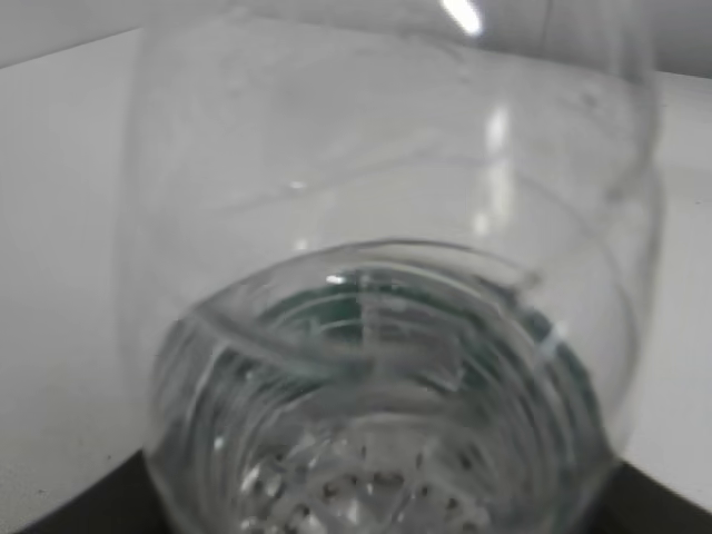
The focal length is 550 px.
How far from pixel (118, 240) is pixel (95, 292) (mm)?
About 35 mm.

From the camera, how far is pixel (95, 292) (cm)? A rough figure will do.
About 22 cm.

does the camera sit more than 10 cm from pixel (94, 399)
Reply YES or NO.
YES.

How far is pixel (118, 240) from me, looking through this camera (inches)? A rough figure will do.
About 10 in.

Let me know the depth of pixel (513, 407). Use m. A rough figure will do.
About 0.10 m.

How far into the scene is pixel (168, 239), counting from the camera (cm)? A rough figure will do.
About 25 cm.

